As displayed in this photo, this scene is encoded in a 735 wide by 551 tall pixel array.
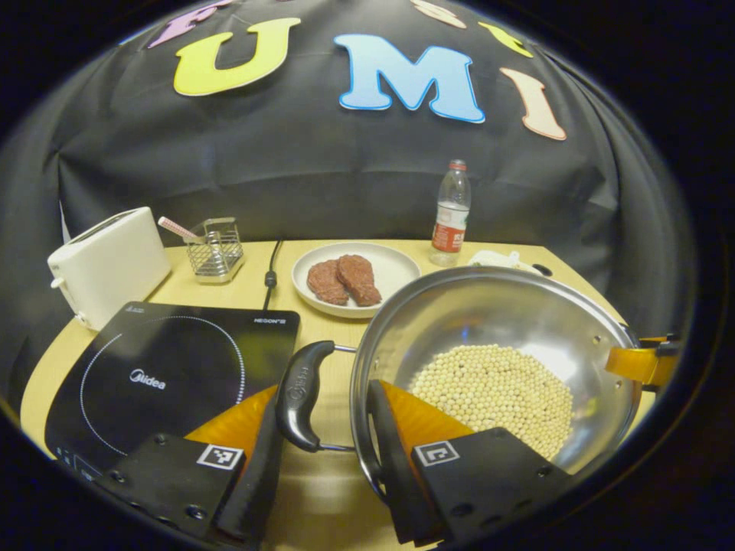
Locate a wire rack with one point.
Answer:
[214, 248]

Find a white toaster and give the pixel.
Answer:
[109, 264]

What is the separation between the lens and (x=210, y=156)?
412mm

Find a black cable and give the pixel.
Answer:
(271, 274)

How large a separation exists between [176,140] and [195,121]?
0.236 ft

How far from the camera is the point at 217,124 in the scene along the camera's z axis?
0.37 meters

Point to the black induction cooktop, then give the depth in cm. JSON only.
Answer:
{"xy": [171, 371], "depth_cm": 15.9}

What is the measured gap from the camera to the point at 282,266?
462 mm

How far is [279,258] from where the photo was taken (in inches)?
19.52

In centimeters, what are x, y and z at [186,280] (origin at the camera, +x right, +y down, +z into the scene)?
(-36.6, 1.0, 40.0)

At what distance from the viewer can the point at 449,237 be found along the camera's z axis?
17.45 inches

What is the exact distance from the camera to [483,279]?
239 millimetres

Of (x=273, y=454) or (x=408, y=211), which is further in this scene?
(x=408, y=211)

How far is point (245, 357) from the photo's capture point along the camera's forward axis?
197mm

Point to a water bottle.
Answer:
(449, 213)

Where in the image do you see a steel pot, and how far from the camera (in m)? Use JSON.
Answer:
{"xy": [493, 321], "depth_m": 0.247}

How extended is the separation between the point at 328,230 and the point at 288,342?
16.33 inches

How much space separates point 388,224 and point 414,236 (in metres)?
0.08

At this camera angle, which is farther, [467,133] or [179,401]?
[467,133]

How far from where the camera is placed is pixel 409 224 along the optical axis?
601 millimetres

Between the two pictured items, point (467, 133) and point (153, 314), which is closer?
point (153, 314)

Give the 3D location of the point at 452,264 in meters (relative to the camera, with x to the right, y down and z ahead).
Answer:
(0.175, -0.026, 0.479)

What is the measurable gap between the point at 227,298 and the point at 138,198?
460 millimetres
